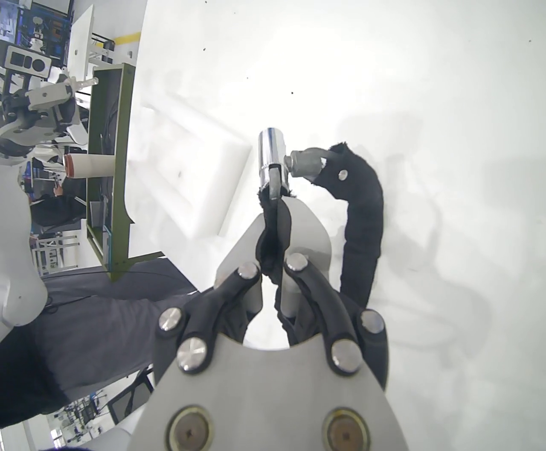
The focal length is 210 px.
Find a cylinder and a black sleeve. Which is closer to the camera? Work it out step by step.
Cylinder: at (78, 165), depth ~ 59.1 cm
Black sleeve: at (363, 213), depth ~ 18.6 cm
Compare the depths: 18.6 < 59.1
Closer to the camera: black sleeve
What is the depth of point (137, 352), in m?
0.665
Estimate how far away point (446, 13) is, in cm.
14.6
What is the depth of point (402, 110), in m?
0.174
